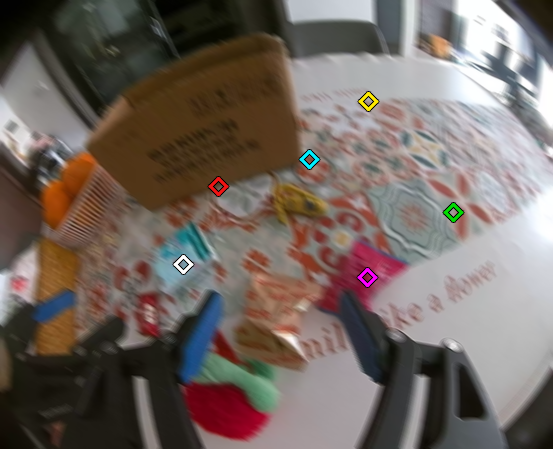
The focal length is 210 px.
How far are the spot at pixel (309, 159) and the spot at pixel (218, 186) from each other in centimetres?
About 12.5 cm apart.
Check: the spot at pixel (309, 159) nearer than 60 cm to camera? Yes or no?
Yes
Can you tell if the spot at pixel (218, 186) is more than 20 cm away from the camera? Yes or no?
Yes
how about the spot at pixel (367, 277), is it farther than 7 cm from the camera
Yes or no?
Yes
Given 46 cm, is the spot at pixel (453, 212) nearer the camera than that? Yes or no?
Yes
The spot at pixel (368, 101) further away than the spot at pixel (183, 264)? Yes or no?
Yes
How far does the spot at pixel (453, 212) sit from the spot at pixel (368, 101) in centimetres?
It comes to 25.2 cm.
